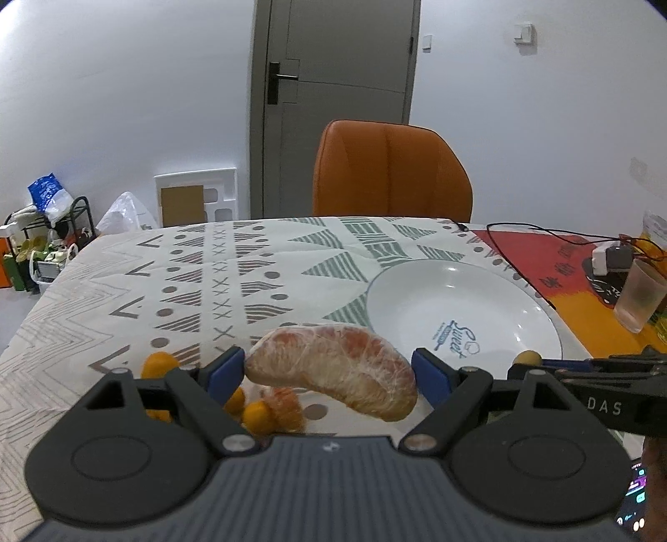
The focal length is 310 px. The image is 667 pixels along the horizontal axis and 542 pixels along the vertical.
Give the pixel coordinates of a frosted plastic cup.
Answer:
[640, 296]

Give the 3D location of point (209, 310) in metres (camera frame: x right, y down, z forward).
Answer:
(-0.123, 0.032, 0.298)

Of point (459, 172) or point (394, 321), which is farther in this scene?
point (459, 172)

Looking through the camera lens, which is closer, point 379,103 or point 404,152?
point 404,152

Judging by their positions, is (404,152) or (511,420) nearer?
(511,420)

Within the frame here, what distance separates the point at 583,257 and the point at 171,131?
176.3 centimetres

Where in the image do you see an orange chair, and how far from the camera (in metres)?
(388, 175), 0.789 metres

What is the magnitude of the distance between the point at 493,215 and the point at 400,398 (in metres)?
1.175

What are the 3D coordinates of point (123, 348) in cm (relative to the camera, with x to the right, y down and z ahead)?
(-19.5, 6.5, 23.9)

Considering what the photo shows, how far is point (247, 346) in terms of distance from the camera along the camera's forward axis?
262 millimetres

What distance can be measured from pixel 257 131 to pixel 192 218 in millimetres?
584

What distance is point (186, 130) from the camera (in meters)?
1.349

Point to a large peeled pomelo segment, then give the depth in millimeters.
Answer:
[334,371], 137 millimeters

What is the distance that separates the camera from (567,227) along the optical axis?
747 mm

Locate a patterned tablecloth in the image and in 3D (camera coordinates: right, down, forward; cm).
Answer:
[188, 284], at (-16.7, 0.6, 33.8)

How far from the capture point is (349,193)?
710 mm

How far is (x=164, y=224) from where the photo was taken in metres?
1.509

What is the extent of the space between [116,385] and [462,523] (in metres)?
0.097

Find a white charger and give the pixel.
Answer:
(609, 259)

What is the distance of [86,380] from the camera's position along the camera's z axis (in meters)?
0.200

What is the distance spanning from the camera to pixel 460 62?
1.055m

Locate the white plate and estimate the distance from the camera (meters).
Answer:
(521, 300), 0.306 meters

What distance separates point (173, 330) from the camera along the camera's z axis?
26.8 centimetres
